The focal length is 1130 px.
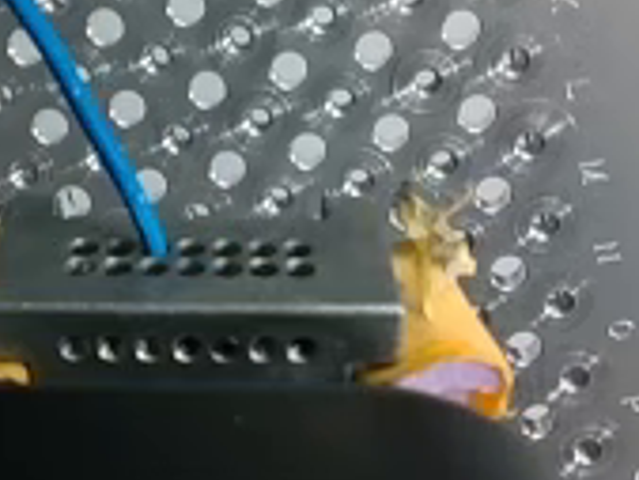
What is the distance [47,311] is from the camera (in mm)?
113

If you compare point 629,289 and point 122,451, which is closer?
point 122,451

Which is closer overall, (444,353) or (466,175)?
(444,353)

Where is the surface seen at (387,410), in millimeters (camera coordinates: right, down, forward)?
(5, 13, 87)

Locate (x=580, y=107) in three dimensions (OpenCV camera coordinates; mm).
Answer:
(60, -31, 271)

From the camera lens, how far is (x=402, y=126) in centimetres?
27.3

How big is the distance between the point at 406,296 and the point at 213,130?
15.6 centimetres

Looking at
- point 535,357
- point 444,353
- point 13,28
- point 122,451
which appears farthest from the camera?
point 535,357

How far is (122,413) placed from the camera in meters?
0.083

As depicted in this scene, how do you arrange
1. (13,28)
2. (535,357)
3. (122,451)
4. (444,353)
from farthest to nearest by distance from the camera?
(535,357) → (13,28) → (444,353) → (122,451)

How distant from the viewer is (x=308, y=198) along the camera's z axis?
0.914 ft

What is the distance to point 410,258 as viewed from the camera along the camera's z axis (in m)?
0.130

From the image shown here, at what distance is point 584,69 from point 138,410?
205mm

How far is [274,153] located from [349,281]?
0.157 m

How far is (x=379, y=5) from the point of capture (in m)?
0.264

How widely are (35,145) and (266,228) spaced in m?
0.162

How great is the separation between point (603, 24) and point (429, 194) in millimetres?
55

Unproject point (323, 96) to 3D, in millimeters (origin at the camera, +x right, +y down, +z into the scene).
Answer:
(1, -34, 270)

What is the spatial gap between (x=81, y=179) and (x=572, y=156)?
11.8 cm

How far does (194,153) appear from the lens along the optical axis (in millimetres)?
275

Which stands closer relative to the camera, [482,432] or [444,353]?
[482,432]

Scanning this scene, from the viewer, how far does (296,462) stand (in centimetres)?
8.1

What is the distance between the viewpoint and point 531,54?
267 mm
